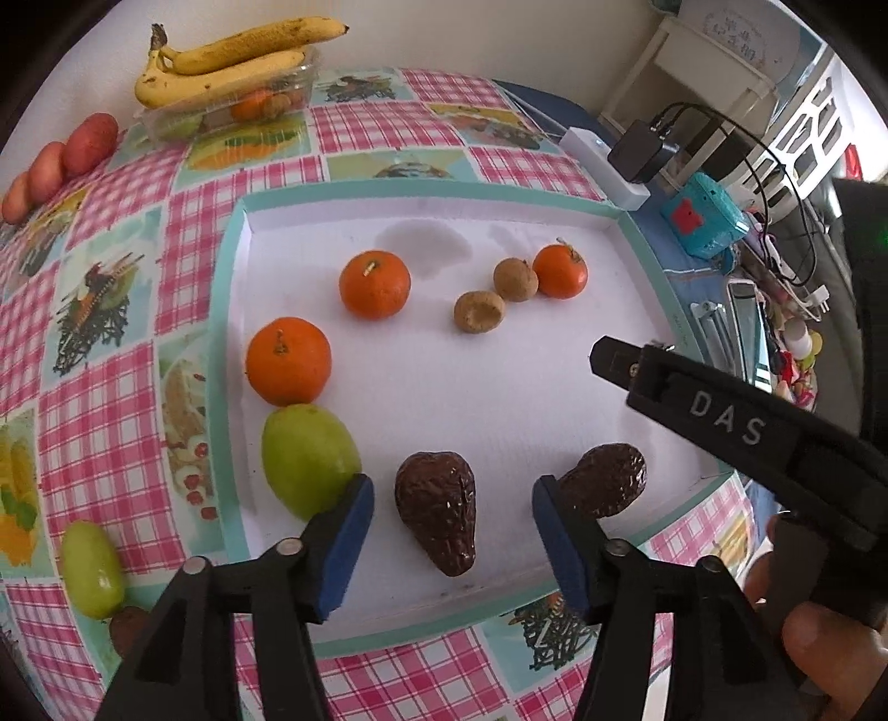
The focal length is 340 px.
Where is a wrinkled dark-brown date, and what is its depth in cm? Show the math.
Position in the image: (433, 484)
Opposite edges: (399, 515), (475, 513)
Size in the image = sqrt((475 - 399)**2 + (515 - 513)**2) = 76 px
Real size ~ 3.1 cm
Distance from the camera = focal length * real size / size in the image = 340 * 3.1 / 76 = 13.9 cm
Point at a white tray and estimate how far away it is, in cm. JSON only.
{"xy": [513, 399], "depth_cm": 18.1}
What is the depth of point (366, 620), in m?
0.127
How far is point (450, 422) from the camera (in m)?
0.168
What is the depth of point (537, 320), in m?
0.203
